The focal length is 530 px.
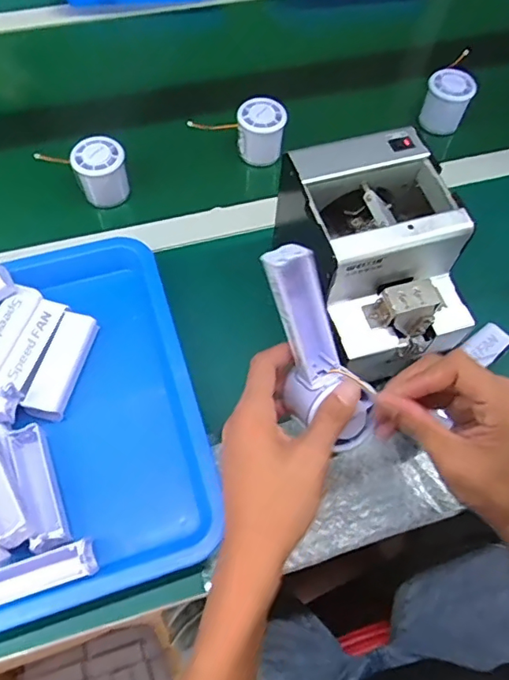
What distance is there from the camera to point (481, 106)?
801 millimetres

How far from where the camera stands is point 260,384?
36.8cm

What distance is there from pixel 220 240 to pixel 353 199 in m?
0.165

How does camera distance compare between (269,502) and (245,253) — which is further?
(245,253)

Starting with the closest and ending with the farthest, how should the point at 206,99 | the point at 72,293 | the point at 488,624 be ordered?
the point at 72,293, the point at 488,624, the point at 206,99

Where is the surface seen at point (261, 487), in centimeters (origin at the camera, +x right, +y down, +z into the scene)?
(0.5, 9.2, 33.1)

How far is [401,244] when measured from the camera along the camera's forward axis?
1.394ft

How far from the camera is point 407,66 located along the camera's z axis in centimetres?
82.0

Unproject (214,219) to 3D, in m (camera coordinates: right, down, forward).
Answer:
(-0.047, -0.142, 0.624)

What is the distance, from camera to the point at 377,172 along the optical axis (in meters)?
0.464

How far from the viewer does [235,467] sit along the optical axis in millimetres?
344

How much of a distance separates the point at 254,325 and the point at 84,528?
294 mm

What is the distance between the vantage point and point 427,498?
0.473 meters

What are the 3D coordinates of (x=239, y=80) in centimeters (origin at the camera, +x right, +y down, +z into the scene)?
(-2.2, -40.1, 81.4)

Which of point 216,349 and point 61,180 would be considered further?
point 61,180

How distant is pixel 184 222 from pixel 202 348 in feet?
0.491

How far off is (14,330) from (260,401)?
0.283 m

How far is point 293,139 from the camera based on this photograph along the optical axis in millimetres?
727

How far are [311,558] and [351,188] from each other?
0.322m

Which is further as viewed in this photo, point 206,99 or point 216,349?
point 206,99

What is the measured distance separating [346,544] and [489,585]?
1.095 feet

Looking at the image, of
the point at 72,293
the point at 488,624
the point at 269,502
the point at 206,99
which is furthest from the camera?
the point at 206,99

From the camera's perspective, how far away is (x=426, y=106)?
27.37 inches
